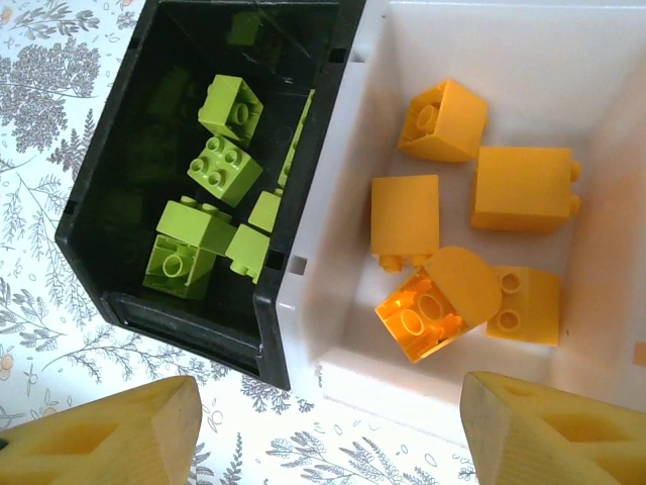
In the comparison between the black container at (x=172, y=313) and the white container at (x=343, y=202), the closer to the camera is the white container.
